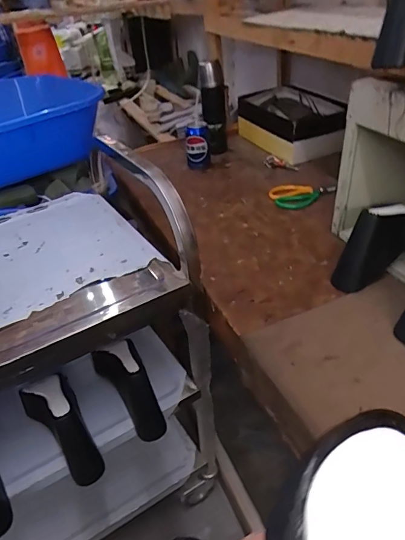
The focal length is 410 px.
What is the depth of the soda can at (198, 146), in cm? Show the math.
Opposite edges: (195, 125), (198, 169)
Physical size ≈ 11.5 cm
Size in the image = √((198 - 195)² + (169 - 125)²) = 44 px
Distance from the camera = focal length × physical size / size in the image = 410 × 11.5 / 44 = 107.2 cm
